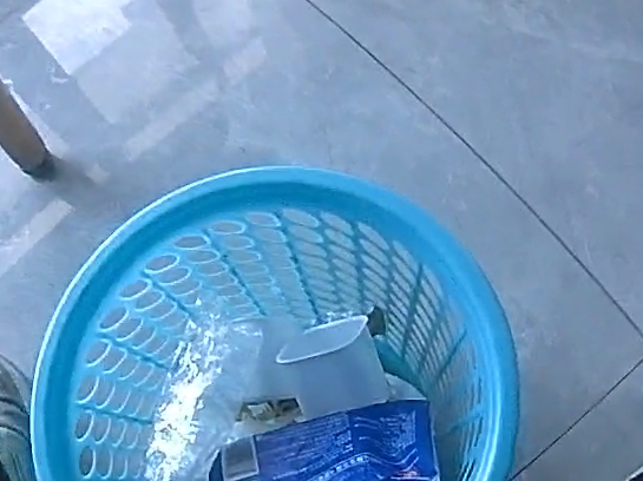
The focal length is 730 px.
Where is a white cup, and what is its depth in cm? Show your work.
Pixel: (335, 369)
Edge pixels: (290, 382), (378, 355)
Apparent size = √((378 - 290)² + (382 - 355)²) = 92 px
Physical size ≈ 6.3 cm
Distance from the camera = focal length × physical size / apparent size = 730 × 6.3 / 92 = 50.0 cm
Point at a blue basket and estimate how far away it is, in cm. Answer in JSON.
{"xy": [308, 246], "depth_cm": 45.2}
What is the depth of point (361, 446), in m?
0.447
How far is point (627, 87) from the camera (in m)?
0.669
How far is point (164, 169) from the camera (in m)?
0.770
